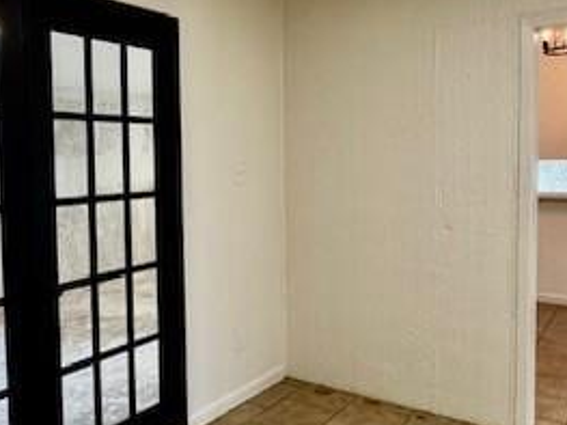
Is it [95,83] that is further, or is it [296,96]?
[296,96]

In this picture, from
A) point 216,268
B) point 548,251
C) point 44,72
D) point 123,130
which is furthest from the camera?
point 548,251

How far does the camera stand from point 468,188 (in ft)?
10.1

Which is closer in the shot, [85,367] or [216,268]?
[85,367]

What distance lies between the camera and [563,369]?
3.94 metres

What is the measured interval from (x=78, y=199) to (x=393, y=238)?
1.81m

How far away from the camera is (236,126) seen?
129 inches

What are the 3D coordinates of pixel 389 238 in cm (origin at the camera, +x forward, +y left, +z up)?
(338, -62, -14)

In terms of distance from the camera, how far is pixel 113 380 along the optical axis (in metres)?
2.69

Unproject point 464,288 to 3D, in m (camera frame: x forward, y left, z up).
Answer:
(3.15, -0.98, -0.40)

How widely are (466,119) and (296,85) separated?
110 centimetres

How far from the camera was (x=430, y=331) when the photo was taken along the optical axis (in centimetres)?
328

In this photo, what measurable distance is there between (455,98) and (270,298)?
5.48 ft

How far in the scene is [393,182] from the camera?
131 inches

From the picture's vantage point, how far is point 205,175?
3079mm

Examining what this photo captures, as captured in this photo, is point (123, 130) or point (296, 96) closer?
point (123, 130)

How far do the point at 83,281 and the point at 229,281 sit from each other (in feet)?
3.30

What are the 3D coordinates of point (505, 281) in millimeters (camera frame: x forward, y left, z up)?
(3012, -1151, -350)

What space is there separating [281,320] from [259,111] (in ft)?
4.55

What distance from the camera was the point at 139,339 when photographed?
9.19ft

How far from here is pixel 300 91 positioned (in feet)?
11.8

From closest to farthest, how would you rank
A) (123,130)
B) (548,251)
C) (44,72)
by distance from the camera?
(44,72)
(123,130)
(548,251)

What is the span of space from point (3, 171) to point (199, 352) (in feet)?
4.88
